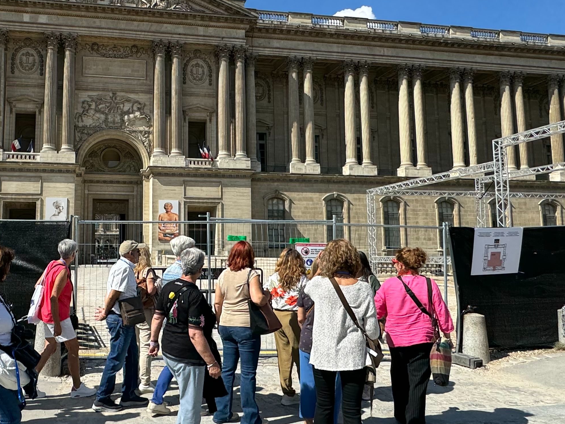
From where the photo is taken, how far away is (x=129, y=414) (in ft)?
19.8

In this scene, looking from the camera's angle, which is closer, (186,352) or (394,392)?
(186,352)

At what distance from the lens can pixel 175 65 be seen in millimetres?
32868

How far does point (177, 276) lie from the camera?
5.63 meters

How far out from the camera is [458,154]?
41.5 metres

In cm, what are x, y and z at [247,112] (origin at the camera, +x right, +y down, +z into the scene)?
(-247, -661, 3561)

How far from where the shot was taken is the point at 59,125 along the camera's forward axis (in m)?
31.2

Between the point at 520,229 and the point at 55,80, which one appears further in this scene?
the point at 55,80

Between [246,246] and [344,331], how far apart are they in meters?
1.94

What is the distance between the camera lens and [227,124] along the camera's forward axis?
112ft

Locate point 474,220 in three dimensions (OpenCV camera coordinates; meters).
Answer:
(13.19, 0.51, 42.02)

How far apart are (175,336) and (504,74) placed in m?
43.4

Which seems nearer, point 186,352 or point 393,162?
point 186,352

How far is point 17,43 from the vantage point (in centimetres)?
3033

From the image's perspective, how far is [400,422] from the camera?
20.1ft

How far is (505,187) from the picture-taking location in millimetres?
24748

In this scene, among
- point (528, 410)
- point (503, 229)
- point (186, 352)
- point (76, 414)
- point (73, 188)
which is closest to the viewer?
point (186, 352)

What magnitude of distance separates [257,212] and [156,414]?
2895cm

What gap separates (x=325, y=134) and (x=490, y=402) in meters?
34.2

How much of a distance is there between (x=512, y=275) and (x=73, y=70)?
2821 centimetres

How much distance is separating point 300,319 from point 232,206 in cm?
2680

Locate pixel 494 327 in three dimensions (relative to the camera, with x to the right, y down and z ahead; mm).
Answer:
(3566, 2004, 10393)

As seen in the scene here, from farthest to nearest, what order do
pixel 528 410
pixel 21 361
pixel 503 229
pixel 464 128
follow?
pixel 464 128 → pixel 503 229 → pixel 528 410 → pixel 21 361
